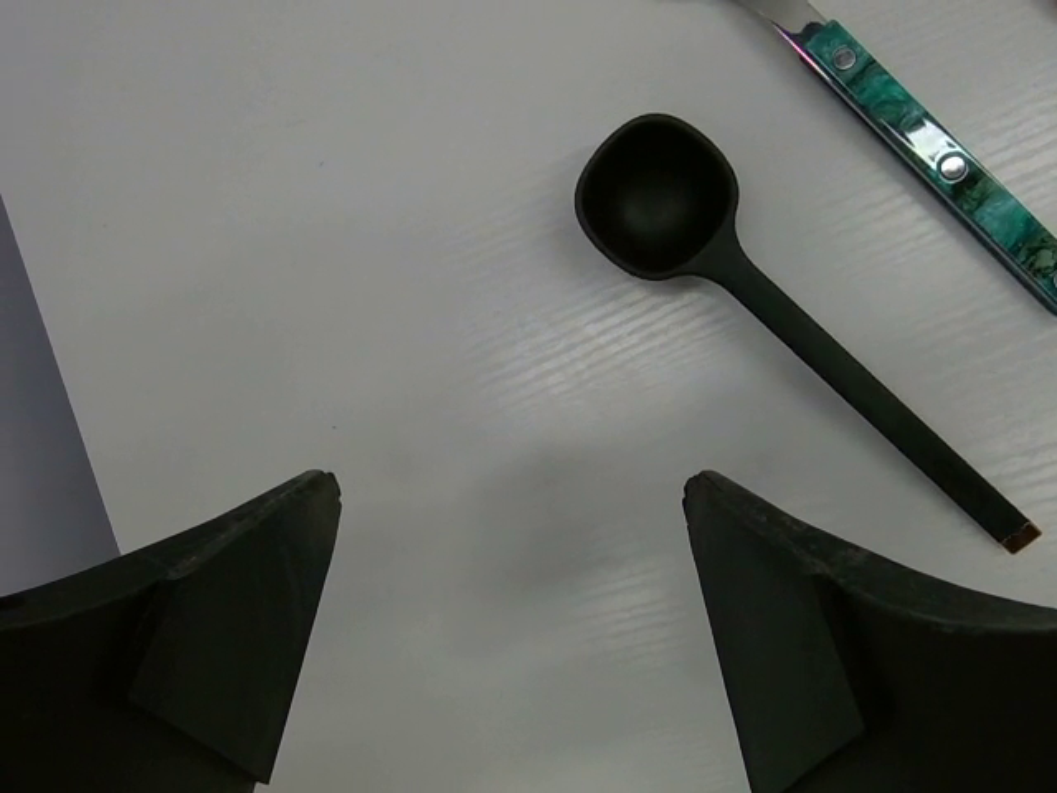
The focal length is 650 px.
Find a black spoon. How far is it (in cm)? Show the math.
Position in the image: (658, 185)
Endpoints: (603, 144), (1012, 553)
Span in pixels = √((1012 − 603)² + (553 − 144)²) = 578 px
Physical span ≈ 17.8 cm
Depth = focal length × physical span / span in pixels = 650 × 17.8 / 578 = 20.0 cm
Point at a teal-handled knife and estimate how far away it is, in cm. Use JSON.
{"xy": [978, 199], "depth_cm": 19.0}
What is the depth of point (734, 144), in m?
0.213
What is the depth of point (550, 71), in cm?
22.8
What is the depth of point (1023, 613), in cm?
6.2
